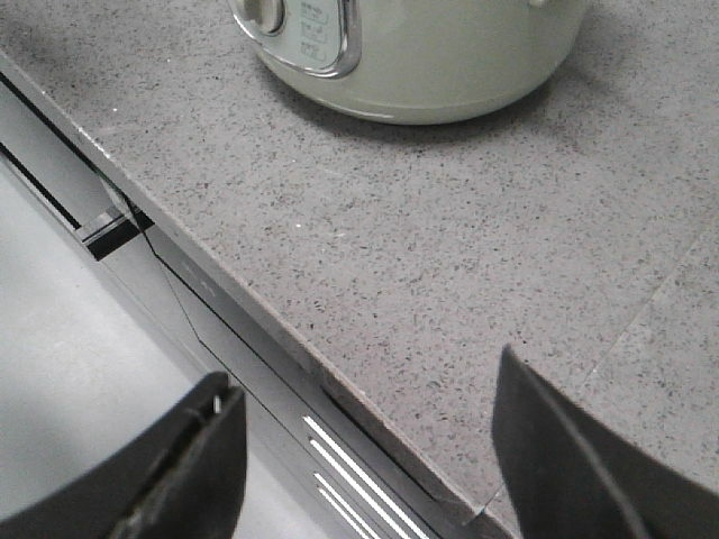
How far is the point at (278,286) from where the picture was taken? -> 31.1 centimetres
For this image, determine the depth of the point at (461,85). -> 33.0 centimetres
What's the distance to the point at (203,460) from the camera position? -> 9.1 centimetres
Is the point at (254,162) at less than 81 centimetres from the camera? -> yes
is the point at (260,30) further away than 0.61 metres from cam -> no
